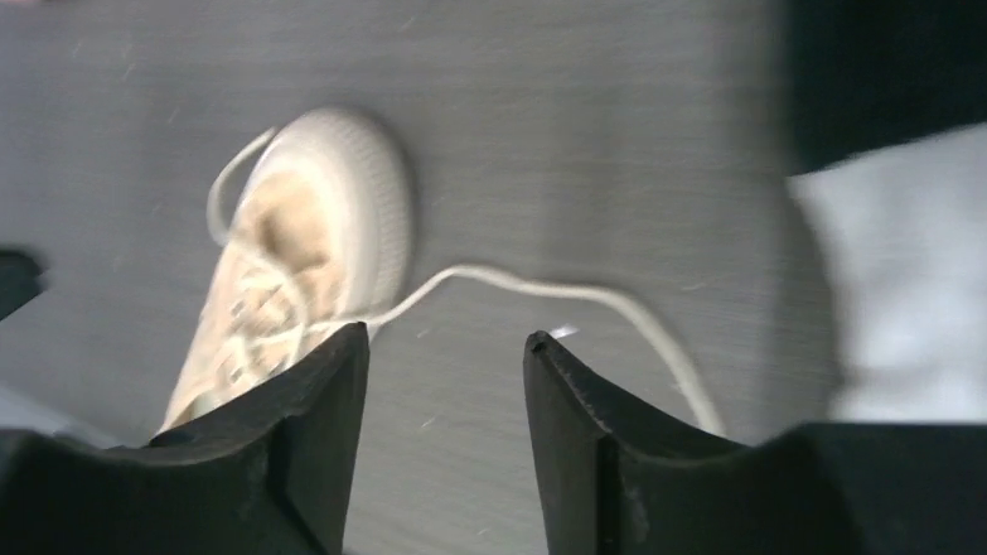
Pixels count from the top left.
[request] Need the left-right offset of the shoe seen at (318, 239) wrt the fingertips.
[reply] 69 mm to the left, more or less.
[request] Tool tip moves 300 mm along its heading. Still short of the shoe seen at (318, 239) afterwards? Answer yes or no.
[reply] No.
